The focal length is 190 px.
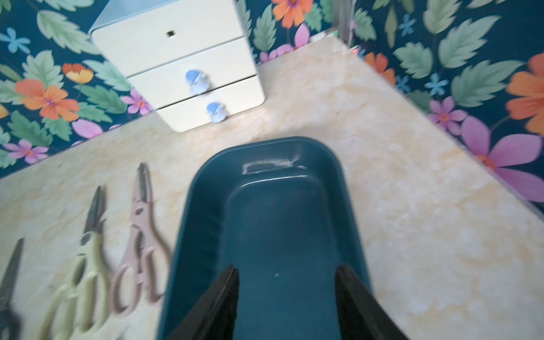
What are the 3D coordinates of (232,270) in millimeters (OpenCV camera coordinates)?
(-19, 43, 86)

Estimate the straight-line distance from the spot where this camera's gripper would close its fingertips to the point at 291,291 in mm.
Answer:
121

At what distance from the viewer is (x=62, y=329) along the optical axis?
221mm

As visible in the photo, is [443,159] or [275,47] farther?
[275,47]

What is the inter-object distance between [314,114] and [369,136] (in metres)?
0.09

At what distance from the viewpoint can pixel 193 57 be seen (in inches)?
9.77

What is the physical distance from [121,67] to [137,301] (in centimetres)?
26.5

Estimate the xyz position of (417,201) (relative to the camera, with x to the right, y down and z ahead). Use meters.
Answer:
(0.163, 0.036, 0.219)

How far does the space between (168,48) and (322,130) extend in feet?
0.75

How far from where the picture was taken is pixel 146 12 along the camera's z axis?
0.673 ft

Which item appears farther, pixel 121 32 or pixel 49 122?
pixel 49 122

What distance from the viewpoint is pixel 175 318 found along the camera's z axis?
0.511 feet

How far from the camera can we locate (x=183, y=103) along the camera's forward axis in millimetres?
294

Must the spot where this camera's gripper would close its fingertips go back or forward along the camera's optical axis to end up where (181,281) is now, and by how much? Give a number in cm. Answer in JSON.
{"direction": "forward", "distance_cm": 7.7}

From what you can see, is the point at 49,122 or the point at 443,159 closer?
the point at 443,159

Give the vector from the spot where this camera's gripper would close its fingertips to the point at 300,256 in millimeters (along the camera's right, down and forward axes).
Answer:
(27, 41, 115)

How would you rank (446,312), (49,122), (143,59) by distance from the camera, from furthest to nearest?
(49,122)
(143,59)
(446,312)

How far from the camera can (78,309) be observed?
0.23 m

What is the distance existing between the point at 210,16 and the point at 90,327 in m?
0.36

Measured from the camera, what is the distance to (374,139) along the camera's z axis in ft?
0.89

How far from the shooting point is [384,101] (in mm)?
303

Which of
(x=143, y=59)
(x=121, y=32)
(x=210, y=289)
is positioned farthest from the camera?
(x=143, y=59)

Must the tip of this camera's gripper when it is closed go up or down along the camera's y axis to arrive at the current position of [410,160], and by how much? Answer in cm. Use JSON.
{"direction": "up", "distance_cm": 5.9}

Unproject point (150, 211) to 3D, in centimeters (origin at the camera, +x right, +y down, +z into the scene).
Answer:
(-18.5, 6.0, 28.0)

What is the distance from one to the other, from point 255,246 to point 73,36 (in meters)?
0.42

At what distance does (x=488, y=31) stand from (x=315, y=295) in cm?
33.6

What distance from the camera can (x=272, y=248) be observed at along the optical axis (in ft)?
0.72
